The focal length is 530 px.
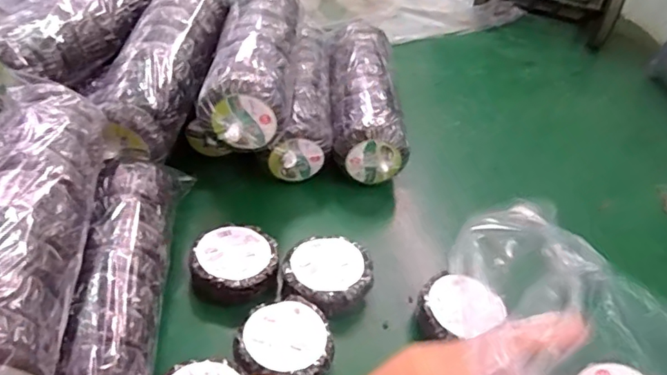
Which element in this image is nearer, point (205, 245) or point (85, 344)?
point (85, 344)

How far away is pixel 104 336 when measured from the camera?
813 mm

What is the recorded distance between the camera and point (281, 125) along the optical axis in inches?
45.59

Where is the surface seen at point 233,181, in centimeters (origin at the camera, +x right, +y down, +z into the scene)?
(-25.4, -1.5, 133.9)

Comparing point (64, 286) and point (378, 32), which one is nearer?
point (64, 286)

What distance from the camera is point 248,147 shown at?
115.7cm

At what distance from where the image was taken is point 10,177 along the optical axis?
0.818 m

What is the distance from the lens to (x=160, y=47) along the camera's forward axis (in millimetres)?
1248

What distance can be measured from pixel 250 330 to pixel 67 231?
36.0 centimetres

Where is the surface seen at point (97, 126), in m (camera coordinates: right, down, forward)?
(-0.470, -0.120, 1.053)

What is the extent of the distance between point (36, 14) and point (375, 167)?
0.841 metres

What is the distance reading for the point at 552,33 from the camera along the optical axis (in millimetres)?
2202

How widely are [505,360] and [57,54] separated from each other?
3.986 ft

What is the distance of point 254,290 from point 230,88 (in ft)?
1.357

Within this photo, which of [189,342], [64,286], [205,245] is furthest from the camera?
[205,245]

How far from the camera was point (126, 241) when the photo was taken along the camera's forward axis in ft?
3.139

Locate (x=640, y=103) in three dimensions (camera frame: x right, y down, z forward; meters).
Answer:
(1.049, -0.284, 1.882)

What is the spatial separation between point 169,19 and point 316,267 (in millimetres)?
714

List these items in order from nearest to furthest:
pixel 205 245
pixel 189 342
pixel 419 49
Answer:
pixel 189 342
pixel 205 245
pixel 419 49

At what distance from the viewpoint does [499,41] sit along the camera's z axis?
2.062 meters

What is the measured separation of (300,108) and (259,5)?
27.9 cm

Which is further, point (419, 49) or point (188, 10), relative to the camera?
point (419, 49)

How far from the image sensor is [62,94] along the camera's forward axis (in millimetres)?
1023
